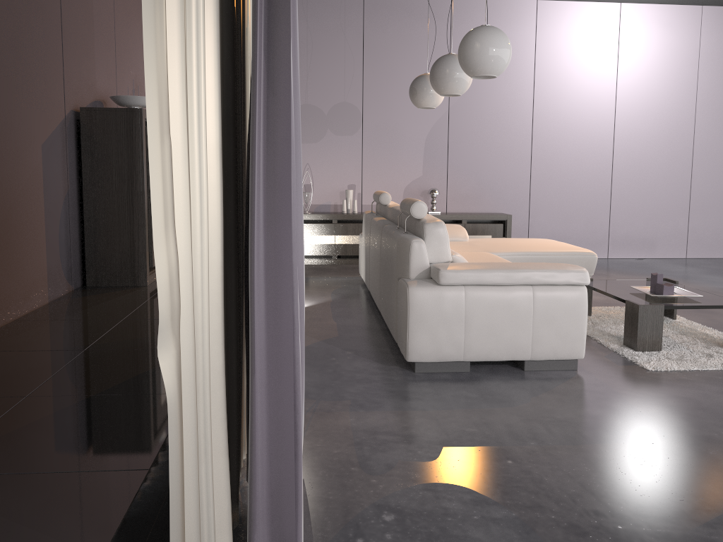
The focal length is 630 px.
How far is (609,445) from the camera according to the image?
2332 mm

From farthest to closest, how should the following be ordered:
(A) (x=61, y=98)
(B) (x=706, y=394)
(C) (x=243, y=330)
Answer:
(A) (x=61, y=98) > (B) (x=706, y=394) > (C) (x=243, y=330)

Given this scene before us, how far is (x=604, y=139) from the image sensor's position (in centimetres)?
742

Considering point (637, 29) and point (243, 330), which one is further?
point (637, 29)

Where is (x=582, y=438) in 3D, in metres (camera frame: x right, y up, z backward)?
(0.85, -0.76, -2.39)

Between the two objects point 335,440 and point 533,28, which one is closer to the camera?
point 335,440

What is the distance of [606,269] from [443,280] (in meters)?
4.27

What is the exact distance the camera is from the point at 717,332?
400 cm

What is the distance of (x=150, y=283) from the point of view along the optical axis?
392 centimetres

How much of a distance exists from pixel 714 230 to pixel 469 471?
6866 millimetres

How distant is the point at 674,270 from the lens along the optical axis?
6676 mm

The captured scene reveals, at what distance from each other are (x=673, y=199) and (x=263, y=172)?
24.0ft

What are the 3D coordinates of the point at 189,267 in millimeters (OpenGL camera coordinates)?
(-307, -50, -1117)

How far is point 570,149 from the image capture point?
7398 millimetres

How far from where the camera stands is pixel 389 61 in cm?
711

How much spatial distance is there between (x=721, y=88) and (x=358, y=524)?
760 cm

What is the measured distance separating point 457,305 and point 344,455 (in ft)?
3.67

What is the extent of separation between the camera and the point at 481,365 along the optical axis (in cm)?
330

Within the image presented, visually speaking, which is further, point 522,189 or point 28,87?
point 522,189

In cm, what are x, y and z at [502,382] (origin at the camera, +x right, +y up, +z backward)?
(68, -69, -303)

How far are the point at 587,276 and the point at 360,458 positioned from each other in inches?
63.0

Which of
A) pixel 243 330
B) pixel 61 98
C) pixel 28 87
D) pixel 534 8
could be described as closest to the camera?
pixel 243 330

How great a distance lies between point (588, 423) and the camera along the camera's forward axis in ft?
8.31
